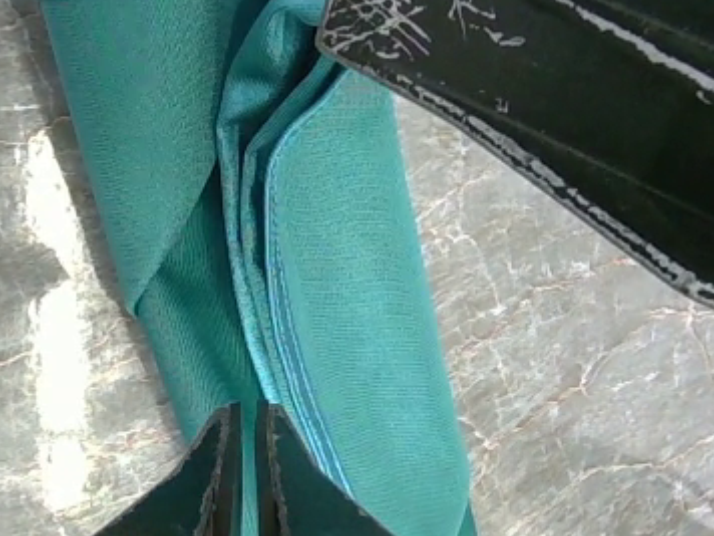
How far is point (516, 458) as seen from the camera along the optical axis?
1.018 feet

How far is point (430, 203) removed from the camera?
251 millimetres

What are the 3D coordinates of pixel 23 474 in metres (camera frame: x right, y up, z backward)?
(-0.085, -0.052, -0.188)

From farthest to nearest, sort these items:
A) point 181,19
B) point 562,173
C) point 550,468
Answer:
point 550,468 > point 181,19 > point 562,173

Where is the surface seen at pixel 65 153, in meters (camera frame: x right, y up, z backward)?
(-0.068, 0.027, -0.178)

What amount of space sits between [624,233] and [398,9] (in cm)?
5.0

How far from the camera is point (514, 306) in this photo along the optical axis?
0.943 feet

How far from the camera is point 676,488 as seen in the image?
0.393 m

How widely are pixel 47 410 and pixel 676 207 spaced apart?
5.82 inches

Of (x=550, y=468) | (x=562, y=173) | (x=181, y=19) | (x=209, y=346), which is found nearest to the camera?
(x=562, y=173)

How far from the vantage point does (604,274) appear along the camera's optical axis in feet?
1.033

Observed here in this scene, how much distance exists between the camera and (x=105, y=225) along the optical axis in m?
0.180

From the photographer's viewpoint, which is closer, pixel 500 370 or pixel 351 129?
pixel 351 129

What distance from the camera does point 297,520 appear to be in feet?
0.297

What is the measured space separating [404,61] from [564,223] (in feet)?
0.566

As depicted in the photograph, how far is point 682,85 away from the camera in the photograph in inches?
4.61

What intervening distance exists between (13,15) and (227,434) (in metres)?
0.105

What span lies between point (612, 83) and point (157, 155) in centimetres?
9.8

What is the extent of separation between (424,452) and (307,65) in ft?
0.417

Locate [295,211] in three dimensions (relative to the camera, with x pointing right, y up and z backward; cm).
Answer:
(-1.6, 1.4, -19.6)

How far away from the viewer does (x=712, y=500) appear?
0.420 metres

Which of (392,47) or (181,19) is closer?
(392,47)
